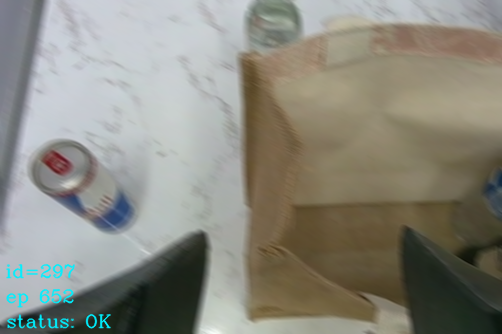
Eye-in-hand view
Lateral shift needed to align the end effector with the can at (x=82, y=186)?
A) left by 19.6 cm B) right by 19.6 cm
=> A)
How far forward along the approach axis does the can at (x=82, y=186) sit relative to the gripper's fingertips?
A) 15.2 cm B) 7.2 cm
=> A)
